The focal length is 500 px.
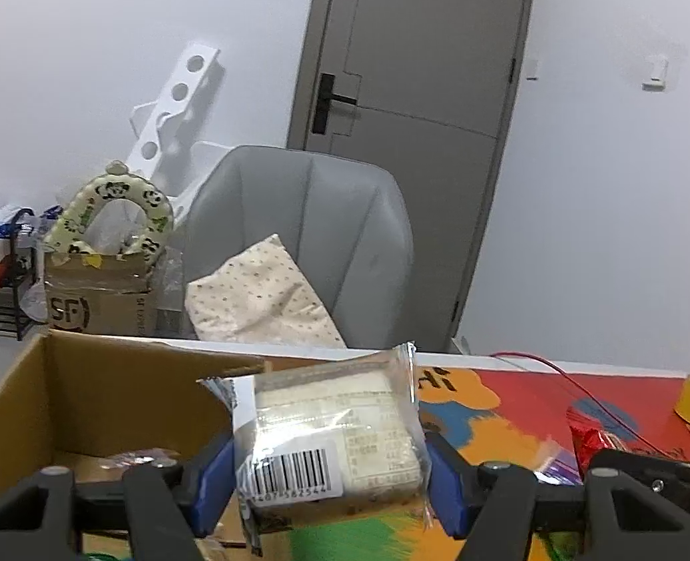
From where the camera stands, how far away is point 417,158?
195.0 centimetres

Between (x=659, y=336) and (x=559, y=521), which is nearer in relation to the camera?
(x=559, y=521)

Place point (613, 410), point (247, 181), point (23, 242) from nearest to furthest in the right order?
point (613, 410), point (247, 181), point (23, 242)

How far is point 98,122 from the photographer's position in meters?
1.665

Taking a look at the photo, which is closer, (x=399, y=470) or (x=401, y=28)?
(x=399, y=470)

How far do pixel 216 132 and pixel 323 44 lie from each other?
1.708 ft

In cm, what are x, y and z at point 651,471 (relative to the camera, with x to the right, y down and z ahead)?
(9.7, 5.7, 12.6)

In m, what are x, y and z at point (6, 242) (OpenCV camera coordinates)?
(-1.370, -0.186, 1.680)

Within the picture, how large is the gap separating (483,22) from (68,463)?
2061mm

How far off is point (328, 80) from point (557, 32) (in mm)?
906

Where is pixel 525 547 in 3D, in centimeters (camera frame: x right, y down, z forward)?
(2.9, 4.2, 6.7)

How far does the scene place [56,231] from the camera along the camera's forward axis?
1.429 m

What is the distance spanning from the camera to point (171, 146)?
171.9cm

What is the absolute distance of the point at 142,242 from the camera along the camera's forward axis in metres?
1.566

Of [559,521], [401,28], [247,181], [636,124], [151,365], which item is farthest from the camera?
[401,28]

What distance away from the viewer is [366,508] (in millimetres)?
121

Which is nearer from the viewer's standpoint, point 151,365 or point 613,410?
point 151,365

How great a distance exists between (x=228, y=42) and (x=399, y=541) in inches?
70.79

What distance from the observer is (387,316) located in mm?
1006

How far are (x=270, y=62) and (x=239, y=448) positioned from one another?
1.842m

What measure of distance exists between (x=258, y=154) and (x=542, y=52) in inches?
52.26

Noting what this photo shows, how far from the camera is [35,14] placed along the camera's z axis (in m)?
1.458

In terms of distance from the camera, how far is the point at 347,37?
173.8cm
